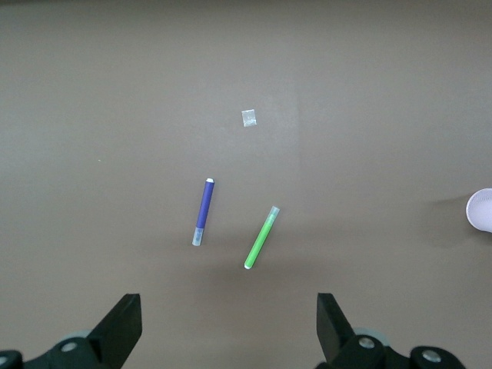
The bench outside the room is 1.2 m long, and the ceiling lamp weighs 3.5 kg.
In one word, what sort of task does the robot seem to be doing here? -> Picking
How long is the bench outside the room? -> 1.2 m
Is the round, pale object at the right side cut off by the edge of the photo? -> Yes, its right side runs out of the frame.
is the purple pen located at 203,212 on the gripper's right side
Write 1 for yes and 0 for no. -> 0
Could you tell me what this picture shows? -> A blue-purple pen and a green pen lie on a plain greyish-tan surface with a small pale square above them, a round whitish object at the right edge, and two black gripper fingers at the bottom.
